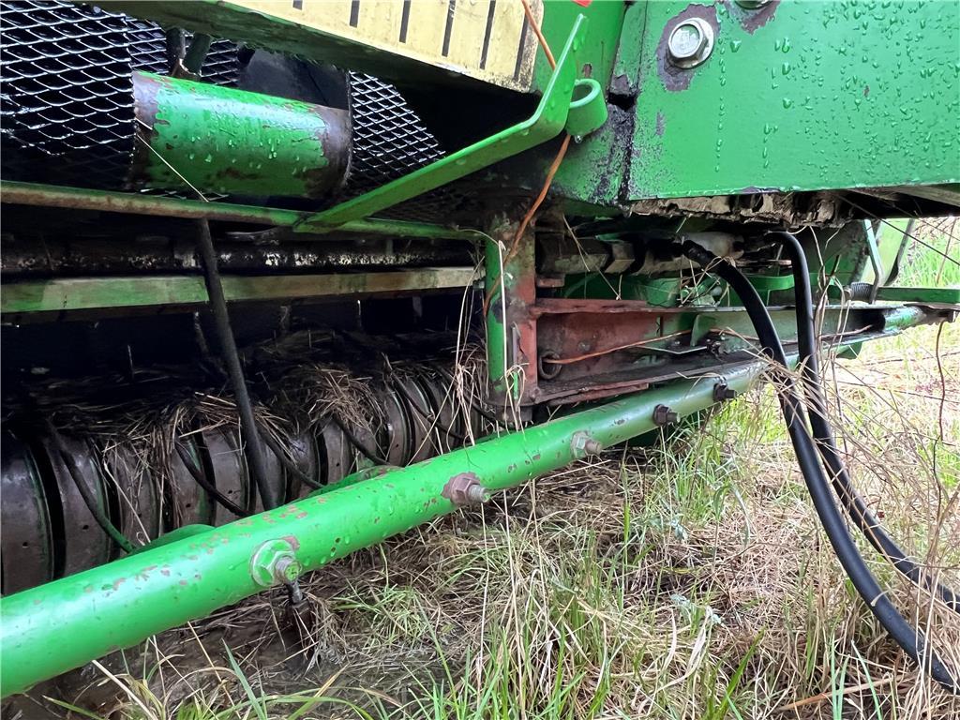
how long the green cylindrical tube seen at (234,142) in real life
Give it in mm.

approx. 246 mm

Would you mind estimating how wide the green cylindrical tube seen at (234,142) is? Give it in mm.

approx. 120 mm

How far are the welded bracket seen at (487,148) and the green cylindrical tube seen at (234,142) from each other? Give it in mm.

approx. 302 mm

